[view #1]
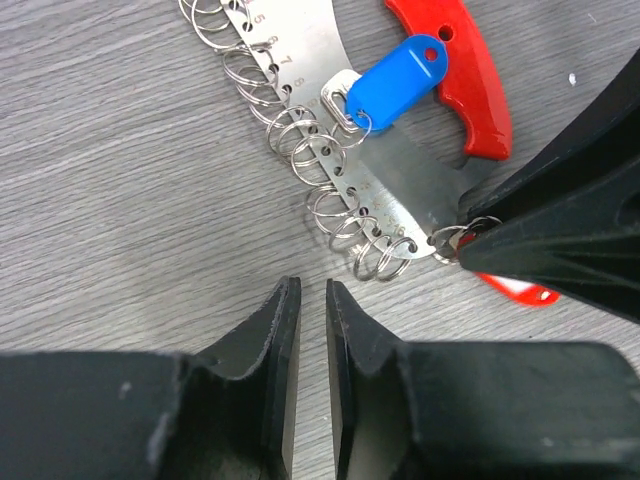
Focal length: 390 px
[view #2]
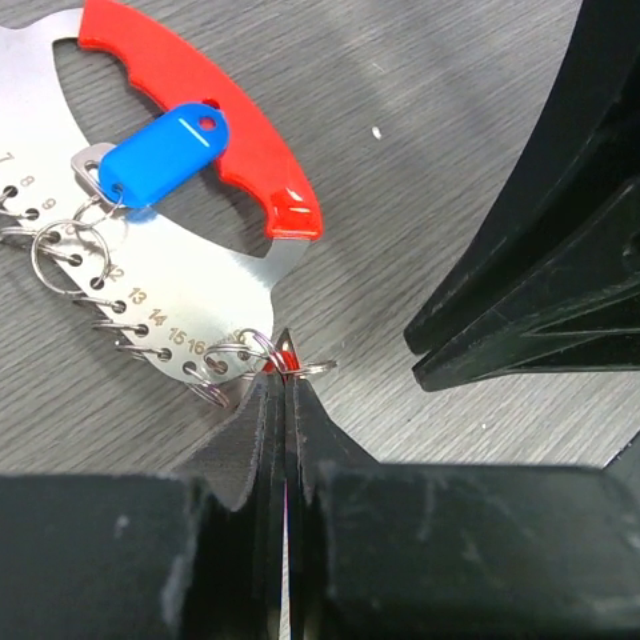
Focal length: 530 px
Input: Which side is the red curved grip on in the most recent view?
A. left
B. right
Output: A.
